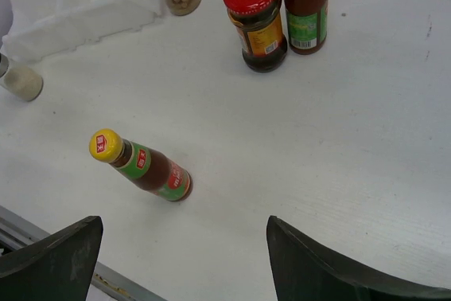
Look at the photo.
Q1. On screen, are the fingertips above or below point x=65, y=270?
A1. above

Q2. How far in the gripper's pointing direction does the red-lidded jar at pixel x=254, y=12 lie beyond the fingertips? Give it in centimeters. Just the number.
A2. 30.0

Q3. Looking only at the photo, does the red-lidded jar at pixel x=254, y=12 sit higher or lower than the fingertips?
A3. higher

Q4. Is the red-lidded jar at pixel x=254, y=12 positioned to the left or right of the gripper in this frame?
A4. right

